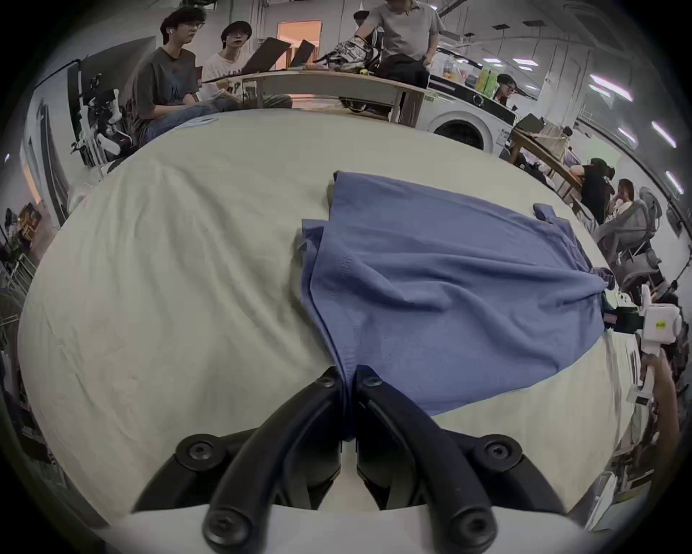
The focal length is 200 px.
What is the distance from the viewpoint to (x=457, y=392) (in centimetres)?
11.9

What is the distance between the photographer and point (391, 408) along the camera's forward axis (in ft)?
0.23

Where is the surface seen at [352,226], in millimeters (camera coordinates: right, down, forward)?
(6, -49, 193)

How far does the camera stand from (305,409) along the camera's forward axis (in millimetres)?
69

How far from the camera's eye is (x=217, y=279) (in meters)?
0.15

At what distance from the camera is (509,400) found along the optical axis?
0.12 m

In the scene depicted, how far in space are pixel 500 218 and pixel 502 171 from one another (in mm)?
510

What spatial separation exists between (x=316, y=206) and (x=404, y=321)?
0.512 feet

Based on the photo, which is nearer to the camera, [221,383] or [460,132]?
[221,383]

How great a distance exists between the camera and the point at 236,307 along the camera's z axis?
0.469ft

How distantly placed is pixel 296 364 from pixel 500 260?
23.0 cm

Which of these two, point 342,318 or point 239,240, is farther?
point 239,240

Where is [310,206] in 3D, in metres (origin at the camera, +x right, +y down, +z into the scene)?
(-0.041, -0.081, 0.222)

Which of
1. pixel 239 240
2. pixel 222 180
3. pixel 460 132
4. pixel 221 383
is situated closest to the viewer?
pixel 221 383

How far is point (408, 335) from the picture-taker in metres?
0.14

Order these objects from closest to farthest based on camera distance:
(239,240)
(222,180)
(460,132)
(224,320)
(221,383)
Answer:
(221,383)
(224,320)
(239,240)
(222,180)
(460,132)

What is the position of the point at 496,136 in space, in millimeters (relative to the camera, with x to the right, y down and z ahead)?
(880, -830, 800)

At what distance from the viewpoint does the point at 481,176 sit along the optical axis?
403mm

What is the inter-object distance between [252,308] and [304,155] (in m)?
0.28

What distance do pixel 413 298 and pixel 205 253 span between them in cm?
18.9

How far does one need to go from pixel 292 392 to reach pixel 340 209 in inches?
7.13

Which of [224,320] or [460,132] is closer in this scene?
[224,320]

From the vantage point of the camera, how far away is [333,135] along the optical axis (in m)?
0.40
